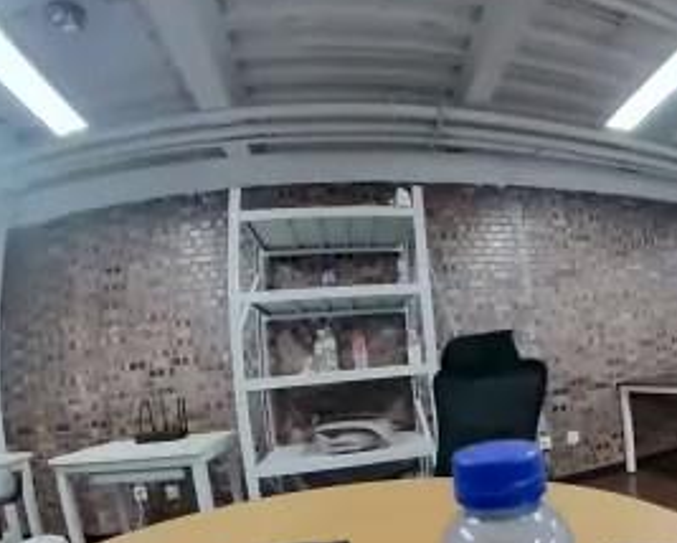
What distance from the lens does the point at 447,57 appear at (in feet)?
7.652

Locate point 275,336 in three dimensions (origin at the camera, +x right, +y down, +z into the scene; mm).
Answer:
(-403, 392, 2490)

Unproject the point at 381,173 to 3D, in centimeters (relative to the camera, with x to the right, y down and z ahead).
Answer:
(27.9, -68.4, 276.1)

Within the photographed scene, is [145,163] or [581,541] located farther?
[145,163]

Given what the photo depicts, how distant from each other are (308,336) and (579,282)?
1969mm

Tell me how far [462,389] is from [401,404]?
3.282ft

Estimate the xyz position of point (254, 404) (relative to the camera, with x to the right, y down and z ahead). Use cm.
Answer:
(-53.0, 77.1, 231.4)

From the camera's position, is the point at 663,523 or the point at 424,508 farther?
the point at 424,508

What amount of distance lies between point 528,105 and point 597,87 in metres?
0.523

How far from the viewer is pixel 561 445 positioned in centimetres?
213.6

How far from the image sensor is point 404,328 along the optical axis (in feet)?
8.013

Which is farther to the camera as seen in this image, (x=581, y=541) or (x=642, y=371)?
(x=642, y=371)

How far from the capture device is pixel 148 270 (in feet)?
8.878

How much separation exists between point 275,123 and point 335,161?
0.510 m

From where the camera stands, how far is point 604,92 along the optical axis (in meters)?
2.356

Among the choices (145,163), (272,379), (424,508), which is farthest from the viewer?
(145,163)

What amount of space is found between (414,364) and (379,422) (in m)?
0.350

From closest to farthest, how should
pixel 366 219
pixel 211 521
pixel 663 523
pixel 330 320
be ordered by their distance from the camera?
pixel 663 523, pixel 211 521, pixel 366 219, pixel 330 320

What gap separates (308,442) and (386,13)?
8.219 feet

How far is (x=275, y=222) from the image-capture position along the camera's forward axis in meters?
2.093

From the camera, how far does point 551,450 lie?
2.131 m

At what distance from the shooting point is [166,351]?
2.538 metres

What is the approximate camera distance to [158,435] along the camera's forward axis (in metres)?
1.928
